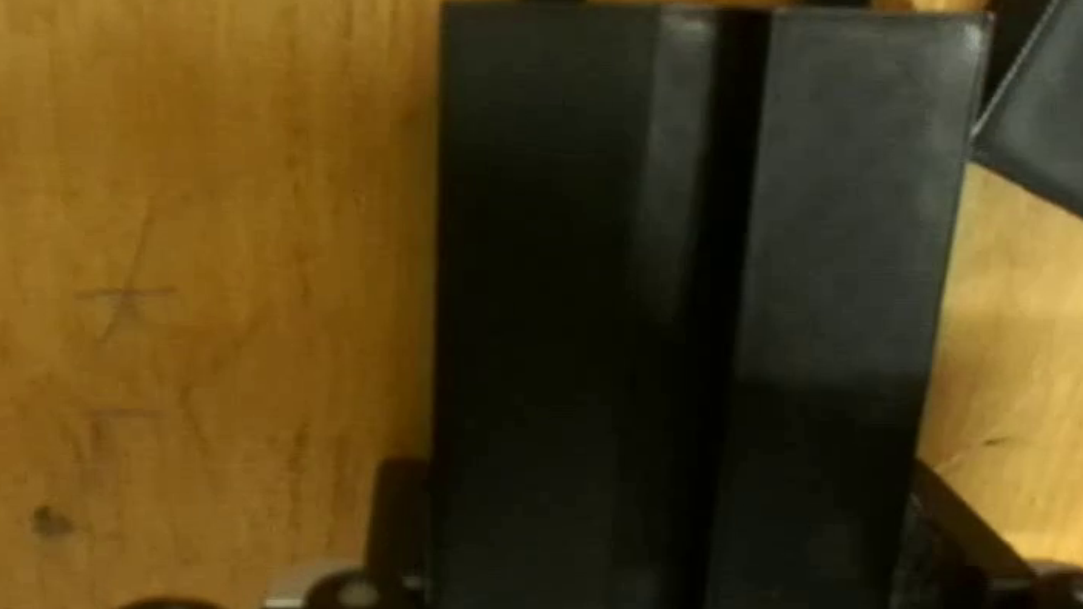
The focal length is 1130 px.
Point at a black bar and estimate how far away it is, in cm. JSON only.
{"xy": [874, 73], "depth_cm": 12.4}
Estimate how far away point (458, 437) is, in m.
0.14
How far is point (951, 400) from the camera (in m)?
0.17
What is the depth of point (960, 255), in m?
0.16
